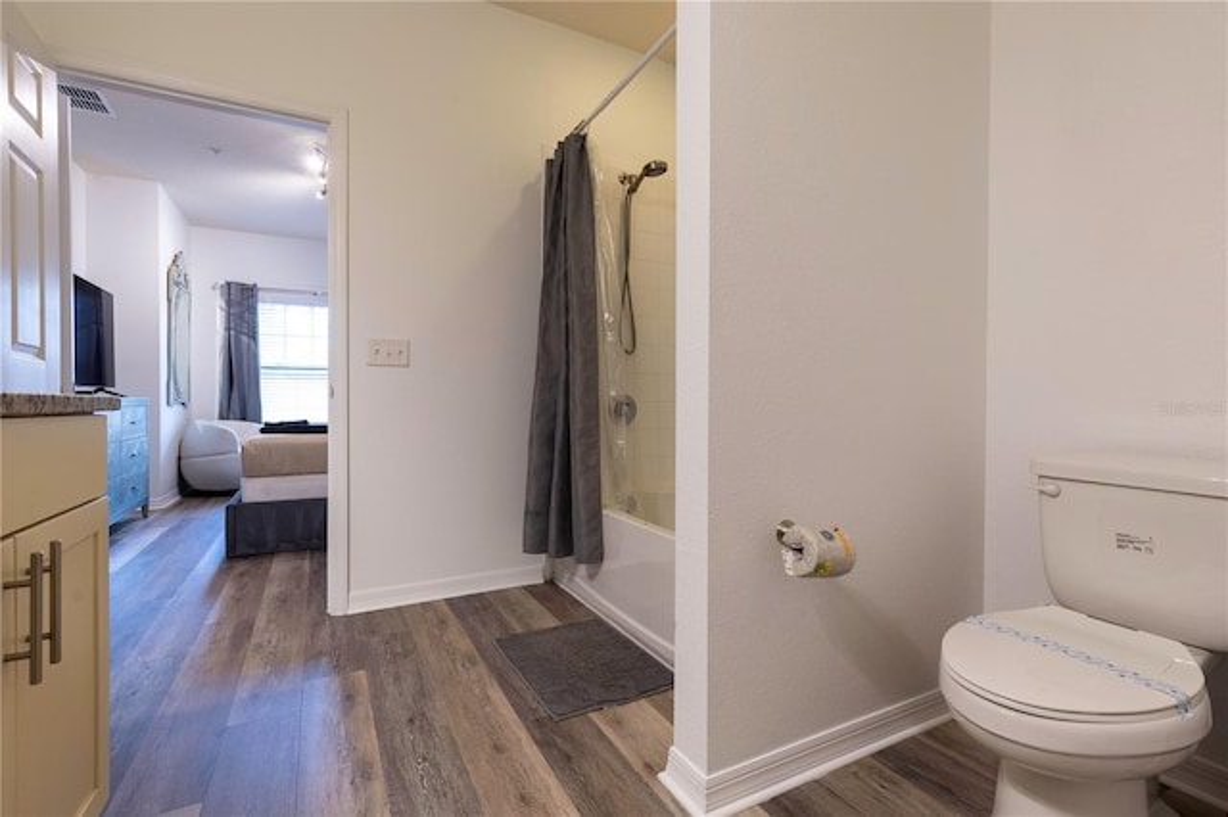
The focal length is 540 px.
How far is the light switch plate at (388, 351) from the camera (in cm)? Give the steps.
Endpoints: (366, 352), (410, 354)
True size ≈ 17.9 cm
Apparent size = √((410 - 366)² + (354 - 352)²) = 44 px
Distance = focal length · true size / apparent size = 540 · 17.9 / 44 = 219.7 cm
